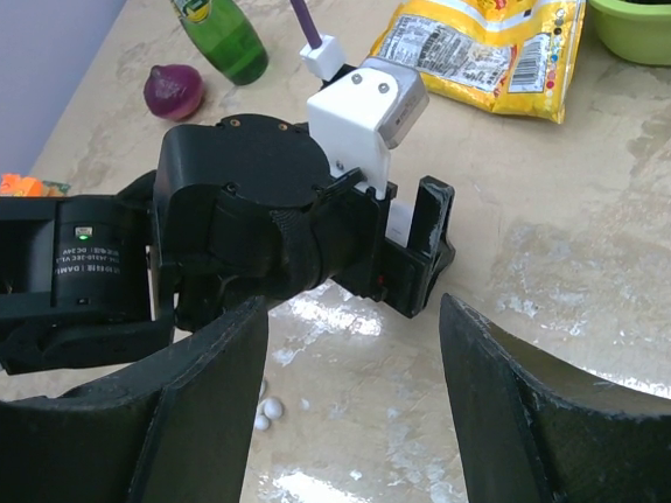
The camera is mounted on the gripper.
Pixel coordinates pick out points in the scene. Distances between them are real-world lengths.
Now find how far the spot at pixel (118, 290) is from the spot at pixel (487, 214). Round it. 29 centimeters
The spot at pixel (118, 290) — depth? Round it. 21 centimeters
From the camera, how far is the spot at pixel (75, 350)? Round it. 21 centimeters
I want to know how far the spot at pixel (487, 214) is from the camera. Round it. 38 centimeters
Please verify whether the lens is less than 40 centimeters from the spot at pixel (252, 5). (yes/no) No
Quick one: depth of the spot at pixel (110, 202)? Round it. 23 centimeters
